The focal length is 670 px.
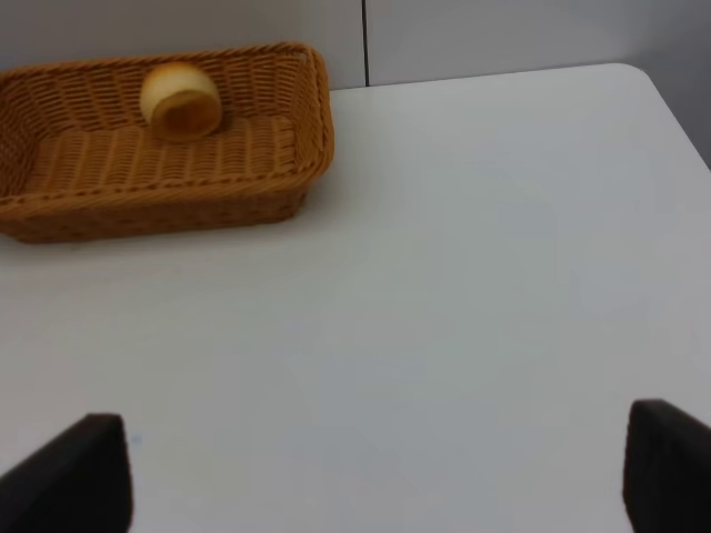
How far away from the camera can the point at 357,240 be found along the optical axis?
52.2 cm

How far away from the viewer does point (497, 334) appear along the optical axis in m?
0.450

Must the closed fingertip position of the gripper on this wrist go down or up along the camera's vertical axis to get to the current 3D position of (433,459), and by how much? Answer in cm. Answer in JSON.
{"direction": "down", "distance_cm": 7.9}

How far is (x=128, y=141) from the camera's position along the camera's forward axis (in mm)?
649

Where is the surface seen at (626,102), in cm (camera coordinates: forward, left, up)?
(62.1, -25.1, 15.4)

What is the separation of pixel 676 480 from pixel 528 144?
0.519 metres

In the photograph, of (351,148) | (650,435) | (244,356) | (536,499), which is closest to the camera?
(650,435)

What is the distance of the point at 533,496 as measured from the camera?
0.372 m

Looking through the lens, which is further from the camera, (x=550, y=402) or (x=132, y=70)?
(x=132, y=70)

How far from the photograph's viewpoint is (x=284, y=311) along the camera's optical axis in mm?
476

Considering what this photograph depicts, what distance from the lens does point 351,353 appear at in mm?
447

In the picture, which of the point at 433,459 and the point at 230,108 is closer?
the point at 433,459

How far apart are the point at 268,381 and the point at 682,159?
0.388 m

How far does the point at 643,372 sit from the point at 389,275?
0.592ft

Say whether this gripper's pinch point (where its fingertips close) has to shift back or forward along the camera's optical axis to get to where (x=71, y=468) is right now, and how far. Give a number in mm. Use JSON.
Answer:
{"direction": "back", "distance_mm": 21}

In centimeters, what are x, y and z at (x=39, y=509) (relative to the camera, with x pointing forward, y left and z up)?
(9.0, 4.2, -3.2)

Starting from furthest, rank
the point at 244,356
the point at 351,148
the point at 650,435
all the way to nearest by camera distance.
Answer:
the point at 351,148, the point at 244,356, the point at 650,435

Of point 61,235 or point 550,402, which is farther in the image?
point 61,235

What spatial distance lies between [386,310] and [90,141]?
1.203 feet

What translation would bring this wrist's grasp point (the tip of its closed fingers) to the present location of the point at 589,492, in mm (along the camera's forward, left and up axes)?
(252, -125, -91)

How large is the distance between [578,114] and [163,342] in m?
0.414

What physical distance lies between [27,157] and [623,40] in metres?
0.580

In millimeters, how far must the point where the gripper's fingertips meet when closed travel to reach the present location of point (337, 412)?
303

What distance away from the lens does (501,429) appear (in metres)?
0.402

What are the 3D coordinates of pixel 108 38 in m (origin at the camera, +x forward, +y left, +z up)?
(0.632, 0.229, 0.217)

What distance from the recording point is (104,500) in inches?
4.29

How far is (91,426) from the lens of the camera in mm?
110
